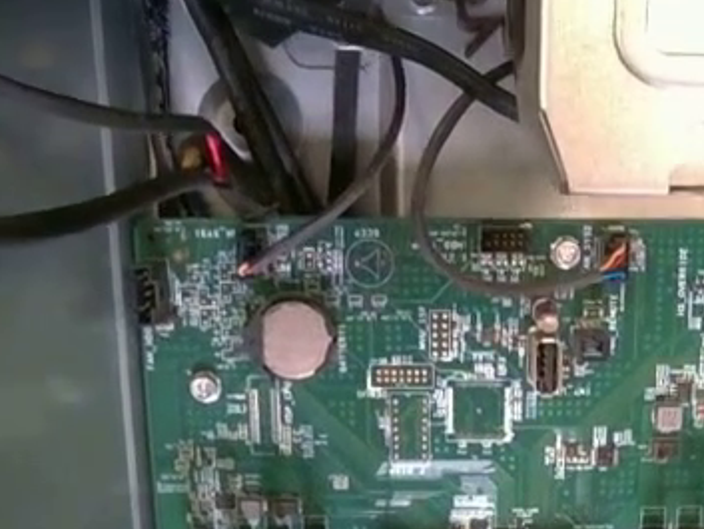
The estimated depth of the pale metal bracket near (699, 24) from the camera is 111 millimeters.
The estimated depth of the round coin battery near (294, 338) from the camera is 202 millimeters.
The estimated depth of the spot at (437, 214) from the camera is 212 millimeters.
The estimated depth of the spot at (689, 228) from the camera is 193 millimeters.
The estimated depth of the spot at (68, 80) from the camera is 183 millimeters.
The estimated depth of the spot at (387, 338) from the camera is 205 millimeters.
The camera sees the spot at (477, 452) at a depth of 205 millimeters.
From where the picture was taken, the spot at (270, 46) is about 216 millimeters away.
